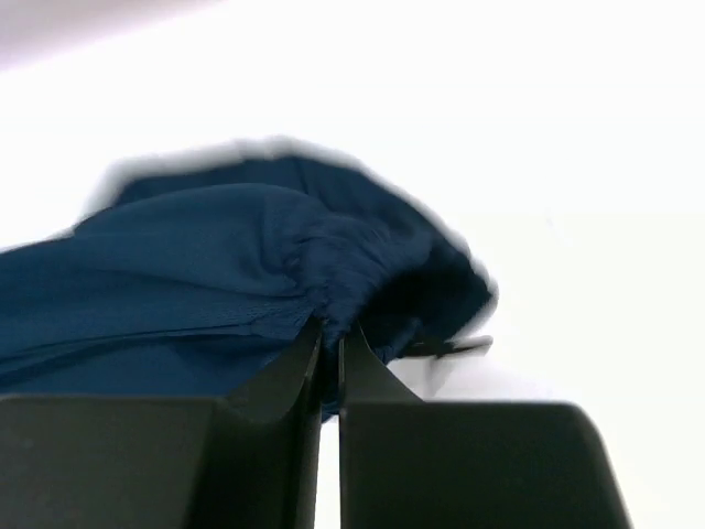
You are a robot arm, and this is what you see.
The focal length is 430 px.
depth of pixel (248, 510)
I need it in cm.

roughly 4.8 cm

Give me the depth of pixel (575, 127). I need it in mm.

roughly 405 mm

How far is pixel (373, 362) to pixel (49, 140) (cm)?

roughly 59.4 cm

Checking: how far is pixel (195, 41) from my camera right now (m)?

roughly 0.481 m

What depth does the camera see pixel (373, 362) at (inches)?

roughly 3.9 in

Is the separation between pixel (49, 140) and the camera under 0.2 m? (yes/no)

no

